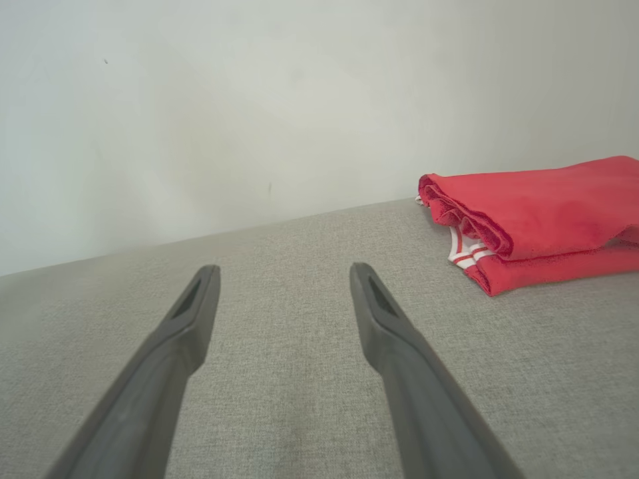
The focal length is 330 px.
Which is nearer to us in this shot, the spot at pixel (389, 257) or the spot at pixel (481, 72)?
The spot at pixel (389, 257)
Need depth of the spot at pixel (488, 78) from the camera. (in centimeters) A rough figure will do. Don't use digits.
Forty-seven centimetres
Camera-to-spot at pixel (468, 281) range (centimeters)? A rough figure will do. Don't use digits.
Twenty-four centimetres
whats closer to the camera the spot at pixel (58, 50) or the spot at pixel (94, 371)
The spot at pixel (94, 371)
